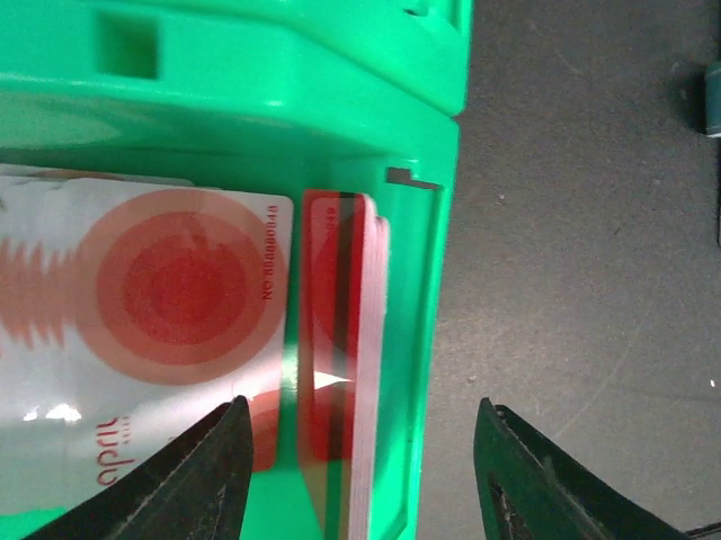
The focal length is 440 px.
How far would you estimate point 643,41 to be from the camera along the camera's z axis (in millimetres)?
138

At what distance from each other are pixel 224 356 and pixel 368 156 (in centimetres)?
6.3

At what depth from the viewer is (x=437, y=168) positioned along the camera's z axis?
92 millimetres

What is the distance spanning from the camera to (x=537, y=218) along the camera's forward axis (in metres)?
0.143

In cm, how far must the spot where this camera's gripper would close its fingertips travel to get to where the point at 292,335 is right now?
3.3

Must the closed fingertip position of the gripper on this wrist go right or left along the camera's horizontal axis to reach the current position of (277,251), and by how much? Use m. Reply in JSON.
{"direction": "left", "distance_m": 0.022}

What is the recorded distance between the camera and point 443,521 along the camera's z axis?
16.0 cm

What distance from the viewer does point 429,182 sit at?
0.091 m

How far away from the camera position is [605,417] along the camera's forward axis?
163 mm

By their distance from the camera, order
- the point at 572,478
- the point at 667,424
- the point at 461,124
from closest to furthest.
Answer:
the point at 572,478 → the point at 461,124 → the point at 667,424

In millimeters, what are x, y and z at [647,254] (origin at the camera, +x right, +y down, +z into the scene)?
(100, -7, 152)

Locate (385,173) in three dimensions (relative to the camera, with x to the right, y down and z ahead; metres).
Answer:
(0.005, -0.019, 0.086)

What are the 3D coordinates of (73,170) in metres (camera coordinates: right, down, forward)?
(-0.065, -0.023, 0.099)

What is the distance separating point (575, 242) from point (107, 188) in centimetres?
13.8

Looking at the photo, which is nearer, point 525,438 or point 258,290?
point 525,438

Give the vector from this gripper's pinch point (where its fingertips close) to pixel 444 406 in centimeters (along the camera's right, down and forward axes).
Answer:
(2.8, 1.2, 5.5)

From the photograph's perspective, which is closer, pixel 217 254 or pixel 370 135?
pixel 370 135

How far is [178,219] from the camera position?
4.07 inches

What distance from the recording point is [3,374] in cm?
10.0

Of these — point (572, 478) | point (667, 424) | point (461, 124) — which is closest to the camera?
point (572, 478)

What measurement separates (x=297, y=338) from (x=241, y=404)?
0.031m

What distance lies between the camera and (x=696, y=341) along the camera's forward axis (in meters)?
0.163

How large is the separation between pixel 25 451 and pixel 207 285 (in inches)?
2.26

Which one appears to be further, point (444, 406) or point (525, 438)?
point (444, 406)

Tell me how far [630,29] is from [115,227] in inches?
6.25

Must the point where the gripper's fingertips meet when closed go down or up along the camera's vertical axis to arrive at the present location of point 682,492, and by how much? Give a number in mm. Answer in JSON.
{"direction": "down", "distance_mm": 55}

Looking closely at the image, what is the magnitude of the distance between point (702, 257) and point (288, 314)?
0.148 metres
